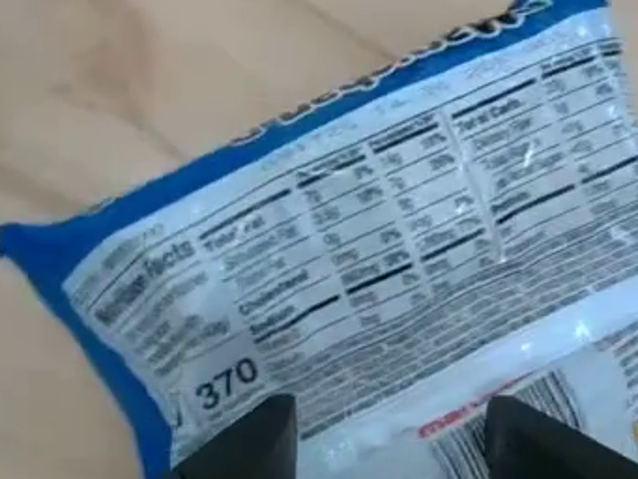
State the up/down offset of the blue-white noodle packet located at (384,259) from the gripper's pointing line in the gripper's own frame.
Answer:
Just 0.9 inches up.
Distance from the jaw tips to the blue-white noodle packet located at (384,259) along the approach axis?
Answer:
Still 0.9 inches.
